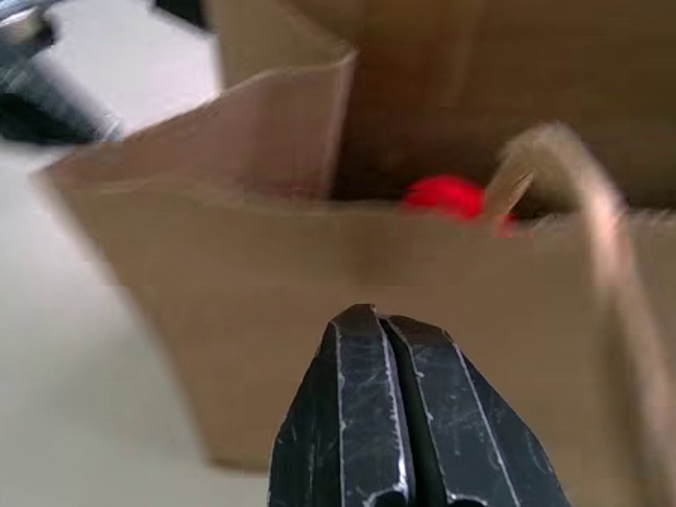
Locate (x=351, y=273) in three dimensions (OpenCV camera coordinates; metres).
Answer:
(0.002, 0.003, 0.099)

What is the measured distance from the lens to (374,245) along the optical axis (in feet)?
0.312

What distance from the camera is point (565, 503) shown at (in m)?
0.059

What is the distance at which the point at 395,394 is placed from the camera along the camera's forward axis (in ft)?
0.221

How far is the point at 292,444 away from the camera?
0.065 meters

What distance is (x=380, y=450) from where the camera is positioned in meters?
0.060

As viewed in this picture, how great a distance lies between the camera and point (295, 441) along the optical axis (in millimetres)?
65

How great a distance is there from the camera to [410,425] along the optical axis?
0.212 feet

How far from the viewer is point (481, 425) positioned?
0.064 m

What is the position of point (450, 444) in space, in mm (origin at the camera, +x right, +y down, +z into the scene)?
(12, 20, 61)

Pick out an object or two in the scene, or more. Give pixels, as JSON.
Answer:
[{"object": "cord handle", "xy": [610, 276]}]
